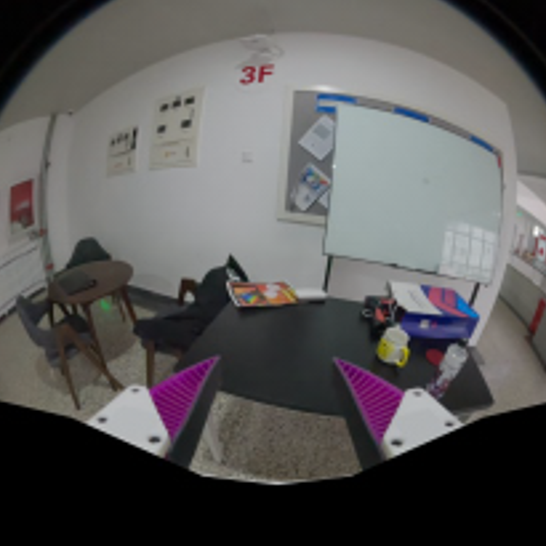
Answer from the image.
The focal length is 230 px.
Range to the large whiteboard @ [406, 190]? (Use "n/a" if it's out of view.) 1.05m.
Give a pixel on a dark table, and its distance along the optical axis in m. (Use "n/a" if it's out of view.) [299, 336], 0.73m
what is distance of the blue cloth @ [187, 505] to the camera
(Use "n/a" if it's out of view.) n/a
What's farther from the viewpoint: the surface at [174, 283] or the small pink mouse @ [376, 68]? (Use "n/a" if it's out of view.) n/a
